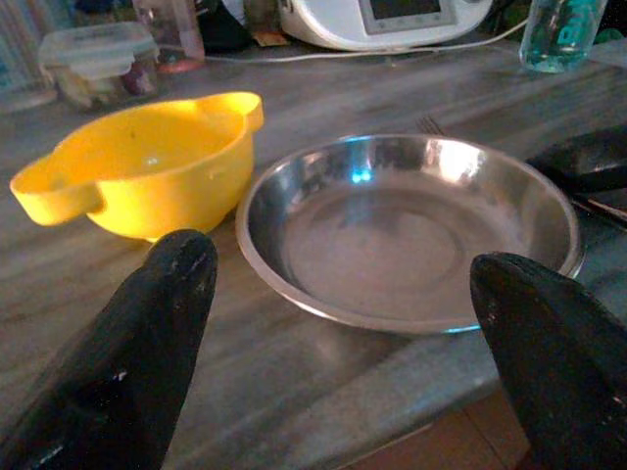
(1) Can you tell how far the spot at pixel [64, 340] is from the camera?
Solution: approximately 17.7 centimetres
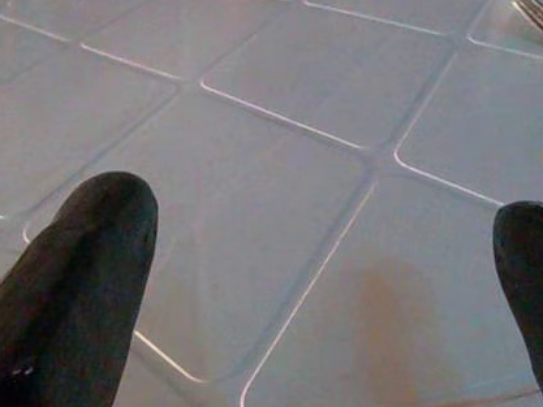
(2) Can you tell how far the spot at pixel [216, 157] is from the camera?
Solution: approximately 20.6 centimetres
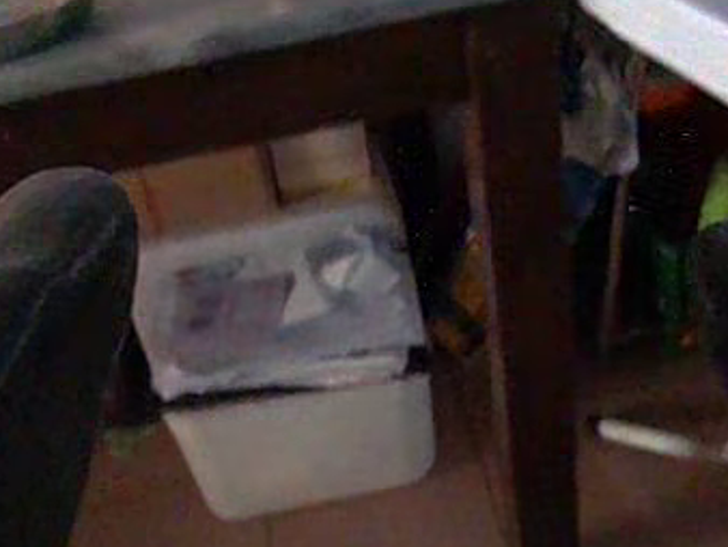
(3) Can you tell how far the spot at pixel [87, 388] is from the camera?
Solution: approximately 8.7 centimetres
